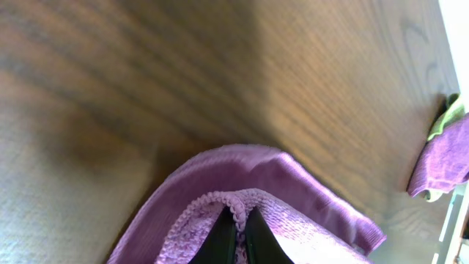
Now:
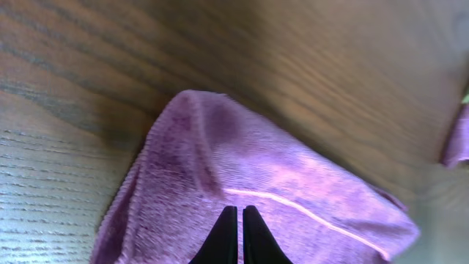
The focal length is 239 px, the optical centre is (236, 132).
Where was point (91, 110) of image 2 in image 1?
[134, 122]
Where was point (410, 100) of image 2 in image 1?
[390, 134]
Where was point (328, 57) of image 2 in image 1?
[333, 91]
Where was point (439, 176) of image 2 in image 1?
[404, 203]
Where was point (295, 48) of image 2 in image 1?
[309, 80]
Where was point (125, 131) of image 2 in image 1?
[160, 145]
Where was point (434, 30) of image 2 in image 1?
[413, 76]
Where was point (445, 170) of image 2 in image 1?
[409, 198]
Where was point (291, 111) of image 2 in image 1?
[299, 137]
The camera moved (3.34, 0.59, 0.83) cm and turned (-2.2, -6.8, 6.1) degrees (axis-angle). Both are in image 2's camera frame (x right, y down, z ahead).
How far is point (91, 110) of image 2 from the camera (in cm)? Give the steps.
In image 1: (134, 122)
Lens distortion: small
Without the rotation = (134, 122) rotated by (2.2, 6.8, -6.1) degrees = (165, 122)
Disparity in x = 165 - 91 = 74 px
Pixels from centre = 165 - 236 = -71 px
Depth = (focal length * move right - pixels from centre * move ahead) / disparity = (239 * 3.34 - (-71) * 0.83) / 74 = (798.26 - (-58.93)) / 74 = 857.19 / 74 = 11.6 cm
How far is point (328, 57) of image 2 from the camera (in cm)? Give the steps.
In image 1: (333, 91)
Lens distortion: small
Without the rotation = (333, 91) rotated by (2.2, 6.8, -6.1) degrees = (363, 66)
Disparity in x = 363 - 328 = 35 px
Pixels from centre = 363 - 236 = 127 px
Depth = (focal length * move right - pixels from centre * move ahead) / disparity = (239 * 3.34 - 127 * 0.83) / 35 = (798.26 - 105.41) / 35 = 692.85 / 35 = 19.8 cm
